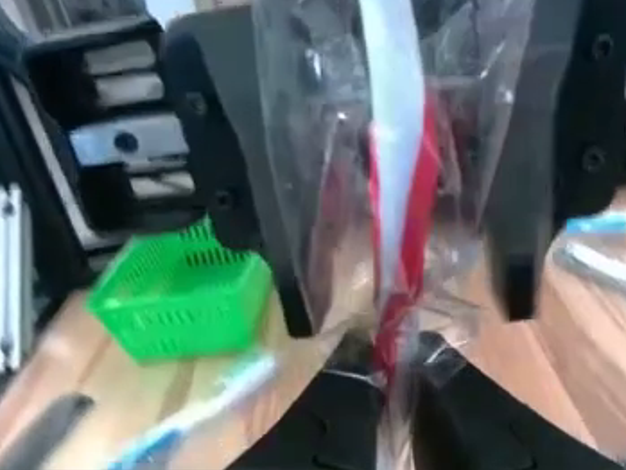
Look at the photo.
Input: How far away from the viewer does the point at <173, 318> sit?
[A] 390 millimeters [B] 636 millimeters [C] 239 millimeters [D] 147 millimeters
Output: A
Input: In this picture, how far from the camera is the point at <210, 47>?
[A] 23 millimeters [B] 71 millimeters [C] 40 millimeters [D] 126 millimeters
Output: D
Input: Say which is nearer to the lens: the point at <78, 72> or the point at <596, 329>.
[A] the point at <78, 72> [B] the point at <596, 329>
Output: A
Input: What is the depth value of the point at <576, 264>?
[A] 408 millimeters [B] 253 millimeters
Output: A
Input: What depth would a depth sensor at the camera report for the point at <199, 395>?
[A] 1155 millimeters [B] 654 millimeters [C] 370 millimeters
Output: C
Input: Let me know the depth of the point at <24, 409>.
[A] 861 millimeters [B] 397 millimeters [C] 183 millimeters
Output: B
